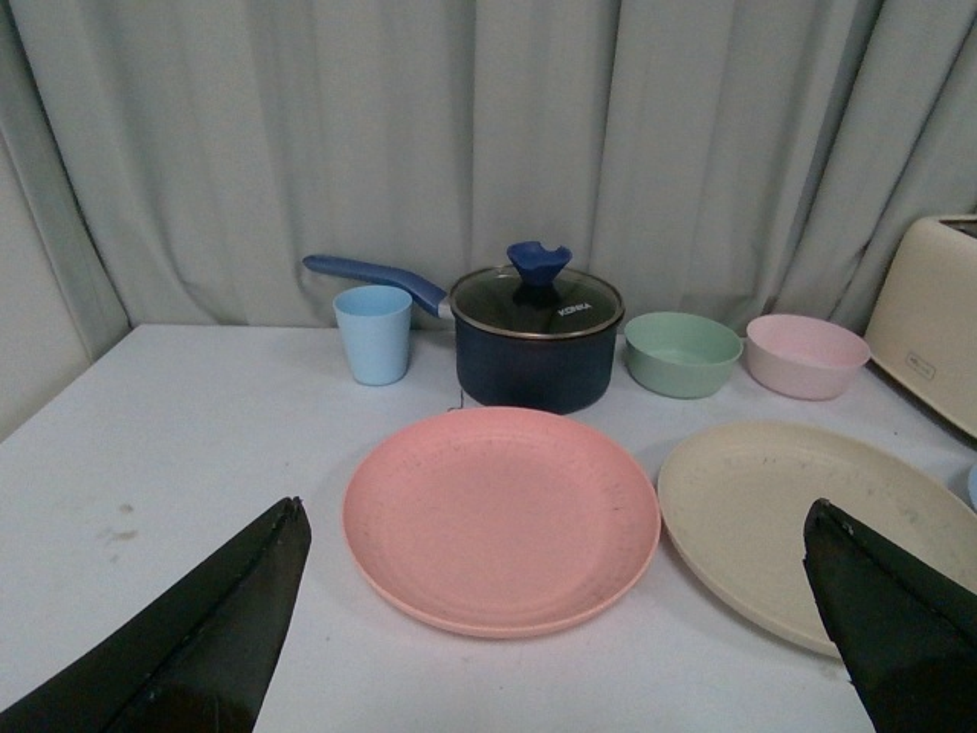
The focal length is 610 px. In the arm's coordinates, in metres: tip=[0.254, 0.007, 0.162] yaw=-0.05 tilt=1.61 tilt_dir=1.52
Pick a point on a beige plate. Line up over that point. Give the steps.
Beige plate: pixel (748, 512)
Where the gripper would land: below the picture
Error right in the picture ~ 0.198 m
Error up in the picture ~ 0.280 m
Picture right, in the arm's axes = (cos(yaw), sin(yaw)) = (cos(-0.05), sin(-0.05)) = (0.999, -0.050)
Picture up, in the arm's axes = (-sin(yaw), cos(yaw)) = (0.050, 0.999)
Move = error right * picture right + error up * picture up = 0.198 * (0.999, -0.050) + 0.280 * (0.050, 0.999) = (0.212, 0.270) m
New position = tip + move = (0.254, 0.007) + (0.212, 0.270) = (0.466, 0.277) m
Distance to move = sqrt(0.212**2 + 0.270**2) = 0.343 m
Lined up before the move (within 0.02 m)? 0.343 >= 0.02, so no
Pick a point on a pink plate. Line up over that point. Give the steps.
Pink plate: pixel (501, 516)
Where the gripper would land: below the picture
Error right in the picture ~ 0.010 m
Error up in the picture ~ 0.279 m
Picture right, in the arm's axes = (cos(yaw), sin(yaw)) = (cos(-0.05), sin(-0.05)) = (0.999, -0.050)
Picture up, in the arm's axes = (-sin(yaw), cos(yaw)) = (0.050, 0.999)
Move = error right * picture right + error up * picture up = 0.010 * (0.999, -0.050) + 0.279 * (0.050, 0.999) = (0.024, 0.278) m
New position = tip + move = (0.254, 0.007) + (0.024, 0.278) = (0.278, 0.285) m
Distance to move = sqrt(0.024**2 + 0.278**2) = 0.279 m
Lined up before the move (within 0.02 m)? 0.279 >= 0.02, so no
